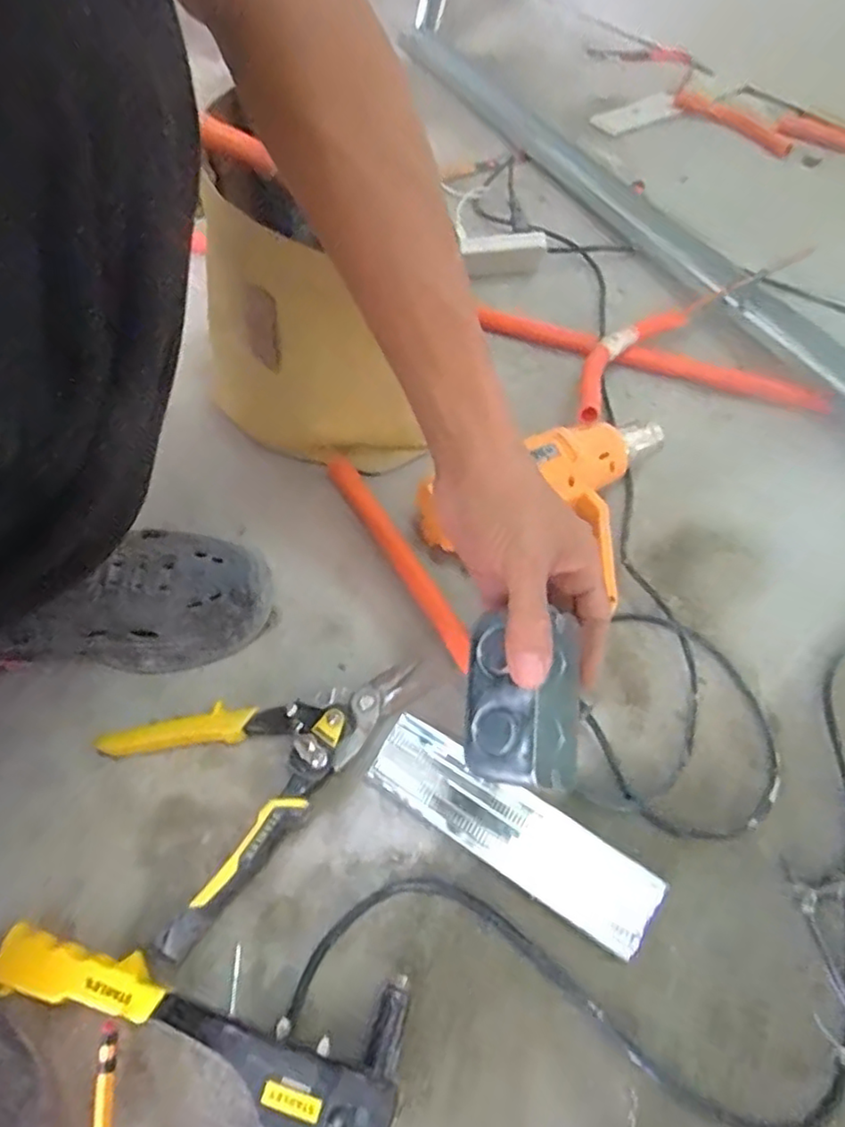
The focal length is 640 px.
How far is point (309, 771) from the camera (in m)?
0.440
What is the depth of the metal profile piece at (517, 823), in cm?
42.8
